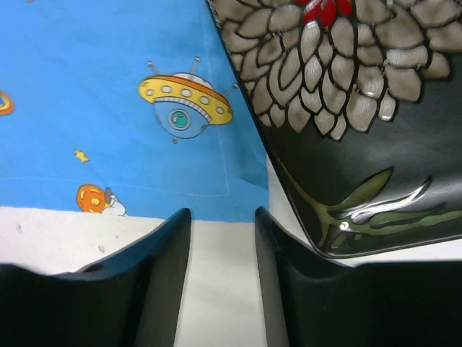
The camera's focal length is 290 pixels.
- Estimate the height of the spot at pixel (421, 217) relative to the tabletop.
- 1.9 cm
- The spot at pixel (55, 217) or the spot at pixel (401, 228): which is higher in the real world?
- the spot at pixel (401, 228)
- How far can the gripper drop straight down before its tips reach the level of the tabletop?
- 5.0 cm
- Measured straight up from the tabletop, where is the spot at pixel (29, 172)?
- 0.0 cm
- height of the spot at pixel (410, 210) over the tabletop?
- 1.6 cm
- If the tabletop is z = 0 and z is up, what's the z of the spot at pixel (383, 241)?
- 2.4 cm
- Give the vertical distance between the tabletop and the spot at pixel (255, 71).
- 1.8 cm
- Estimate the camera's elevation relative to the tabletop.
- 16.8 cm
